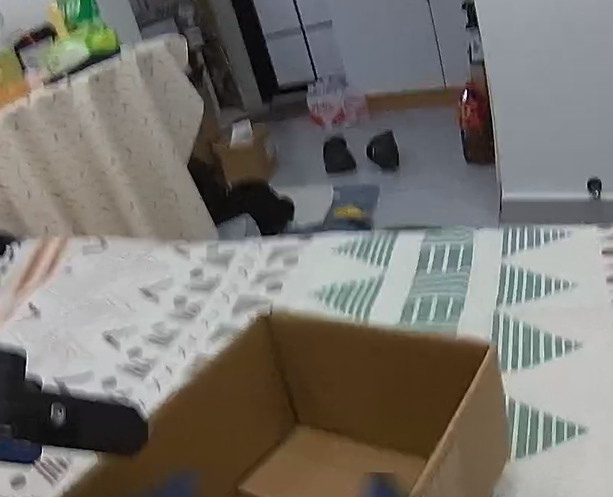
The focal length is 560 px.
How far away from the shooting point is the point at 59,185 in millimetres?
920

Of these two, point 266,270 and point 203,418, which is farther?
point 266,270

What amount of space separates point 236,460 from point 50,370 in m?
0.312

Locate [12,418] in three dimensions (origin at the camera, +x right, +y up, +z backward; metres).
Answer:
(-0.071, -0.039, -0.116)

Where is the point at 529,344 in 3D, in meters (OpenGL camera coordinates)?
(0.169, -0.068, -0.395)

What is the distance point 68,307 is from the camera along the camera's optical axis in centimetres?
65.7

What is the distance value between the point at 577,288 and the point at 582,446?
173 mm

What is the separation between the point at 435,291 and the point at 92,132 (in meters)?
0.656

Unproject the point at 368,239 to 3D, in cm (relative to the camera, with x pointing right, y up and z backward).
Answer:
(6.7, 1.0, -60.3)

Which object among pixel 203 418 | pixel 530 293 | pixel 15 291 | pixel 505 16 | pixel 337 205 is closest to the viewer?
pixel 203 418

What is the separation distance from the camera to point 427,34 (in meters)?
2.444

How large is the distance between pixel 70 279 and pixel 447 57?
2215 millimetres

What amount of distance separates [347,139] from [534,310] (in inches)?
80.33

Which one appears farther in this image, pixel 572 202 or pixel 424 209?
pixel 424 209

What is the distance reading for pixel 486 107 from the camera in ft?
5.718

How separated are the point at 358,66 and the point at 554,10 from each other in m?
1.545

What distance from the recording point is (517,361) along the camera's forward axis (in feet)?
1.262

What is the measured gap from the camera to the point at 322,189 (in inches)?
77.52

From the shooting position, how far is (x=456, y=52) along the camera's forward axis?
2.436m

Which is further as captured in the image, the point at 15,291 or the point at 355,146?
the point at 355,146

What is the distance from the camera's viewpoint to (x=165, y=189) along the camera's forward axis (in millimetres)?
1002

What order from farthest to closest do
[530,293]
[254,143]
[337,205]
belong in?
[254,143] > [337,205] > [530,293]

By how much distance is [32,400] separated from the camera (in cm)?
12.5
